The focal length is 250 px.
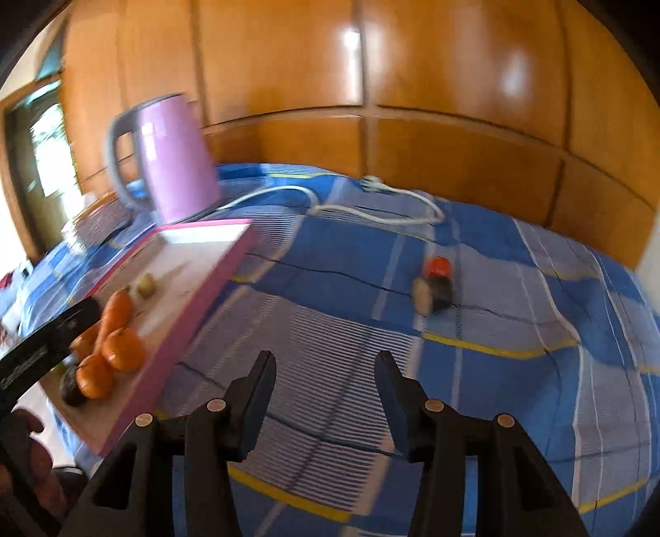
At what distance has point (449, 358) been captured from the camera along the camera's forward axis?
0.180 metres

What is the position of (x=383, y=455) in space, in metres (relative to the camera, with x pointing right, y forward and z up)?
(0.036, 0.127, -0.102)

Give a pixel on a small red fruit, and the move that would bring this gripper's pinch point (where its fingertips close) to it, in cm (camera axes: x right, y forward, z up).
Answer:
[438, 267], offset (11.5, 11.0, 5.8)

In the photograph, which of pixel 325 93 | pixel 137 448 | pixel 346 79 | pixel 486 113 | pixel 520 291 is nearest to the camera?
pixel 137 448

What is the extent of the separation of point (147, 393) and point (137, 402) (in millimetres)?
12

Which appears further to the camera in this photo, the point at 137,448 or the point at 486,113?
the point at 486,113

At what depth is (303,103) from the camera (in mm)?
393

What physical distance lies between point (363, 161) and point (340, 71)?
186 millimetres

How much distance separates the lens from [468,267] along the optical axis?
0.263 metres

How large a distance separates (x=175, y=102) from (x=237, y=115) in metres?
0.192

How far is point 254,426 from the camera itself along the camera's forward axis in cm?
7.6

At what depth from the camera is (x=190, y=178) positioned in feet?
1.168

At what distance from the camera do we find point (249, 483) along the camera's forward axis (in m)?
0.113

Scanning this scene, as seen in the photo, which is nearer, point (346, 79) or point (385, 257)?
point (385, 257)

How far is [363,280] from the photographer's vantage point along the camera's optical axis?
0.836 ft

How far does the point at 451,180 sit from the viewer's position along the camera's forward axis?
395 millimetres

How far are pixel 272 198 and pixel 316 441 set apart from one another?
39.7cm

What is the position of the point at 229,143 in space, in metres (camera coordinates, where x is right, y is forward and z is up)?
(-0.222, 0.495, 0.338)
